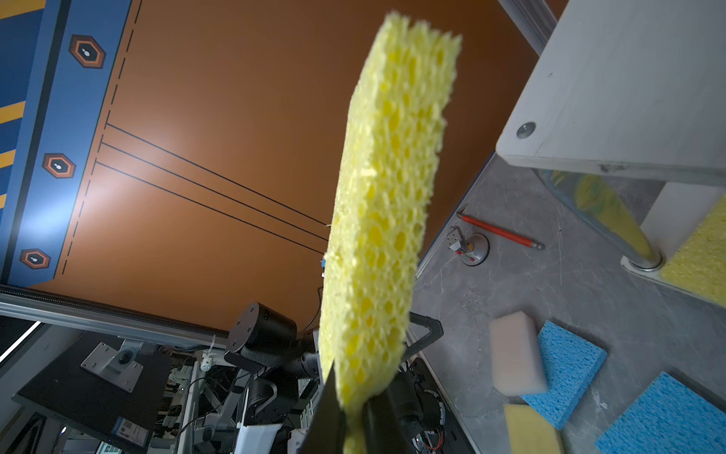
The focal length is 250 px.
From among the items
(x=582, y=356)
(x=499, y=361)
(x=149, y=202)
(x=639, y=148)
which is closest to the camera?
(x=639, y=148)

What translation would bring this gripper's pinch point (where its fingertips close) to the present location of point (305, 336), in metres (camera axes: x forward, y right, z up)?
(0.236, -0.063, -0.091)

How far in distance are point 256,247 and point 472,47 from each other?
2.187ft

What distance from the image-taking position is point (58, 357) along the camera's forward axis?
0.506 metres

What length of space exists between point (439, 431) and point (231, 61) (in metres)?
0.765

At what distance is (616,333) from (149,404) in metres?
0.897

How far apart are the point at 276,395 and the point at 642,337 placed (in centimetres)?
48.1

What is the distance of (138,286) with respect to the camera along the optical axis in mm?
589

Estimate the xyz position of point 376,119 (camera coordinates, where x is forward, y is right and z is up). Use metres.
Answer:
(0.058, 0.005, 0.021)

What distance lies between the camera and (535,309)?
447mm

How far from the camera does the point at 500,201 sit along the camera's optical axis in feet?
1.902

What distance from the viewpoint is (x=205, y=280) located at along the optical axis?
0.626 meters

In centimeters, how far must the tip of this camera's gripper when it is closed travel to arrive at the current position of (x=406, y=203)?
6.5

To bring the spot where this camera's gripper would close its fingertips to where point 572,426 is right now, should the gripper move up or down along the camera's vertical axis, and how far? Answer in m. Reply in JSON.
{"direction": "down", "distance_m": 0.222}

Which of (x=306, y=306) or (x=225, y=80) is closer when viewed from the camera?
(x=225, y=80)

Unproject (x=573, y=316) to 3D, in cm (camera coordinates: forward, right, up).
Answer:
(40.1, 34.6, -14.3)

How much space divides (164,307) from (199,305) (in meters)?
0.076

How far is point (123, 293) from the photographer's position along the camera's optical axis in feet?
1.924

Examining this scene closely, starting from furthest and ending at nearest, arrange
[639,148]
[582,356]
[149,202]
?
[149,202] > [582,356] > [639,148]

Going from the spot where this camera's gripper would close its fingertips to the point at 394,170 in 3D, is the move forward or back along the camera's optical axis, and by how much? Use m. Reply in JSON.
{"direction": "back", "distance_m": 0.035}

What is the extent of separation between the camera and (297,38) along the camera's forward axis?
48.2 centimetres

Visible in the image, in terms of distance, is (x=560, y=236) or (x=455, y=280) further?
(x=455, y=280)

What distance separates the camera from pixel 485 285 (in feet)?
1.760

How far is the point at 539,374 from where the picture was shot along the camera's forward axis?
37.2 centimetres

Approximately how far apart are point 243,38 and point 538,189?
2.072ft

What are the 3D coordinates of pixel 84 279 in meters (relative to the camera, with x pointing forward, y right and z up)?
(0.551, -0.586, -0.120)

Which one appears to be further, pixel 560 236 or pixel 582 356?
pixel 560 236
